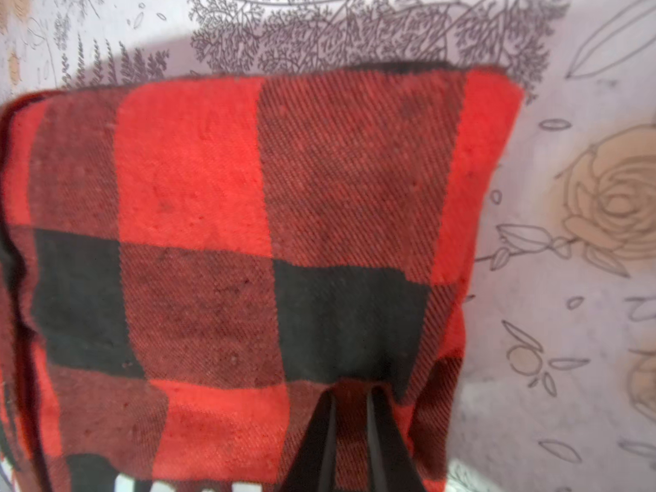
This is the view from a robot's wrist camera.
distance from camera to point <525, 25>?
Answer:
The distance from the camera to point <525, 25> is 62 mm.
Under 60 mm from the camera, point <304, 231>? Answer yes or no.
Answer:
no
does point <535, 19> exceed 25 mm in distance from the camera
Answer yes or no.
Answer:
yes
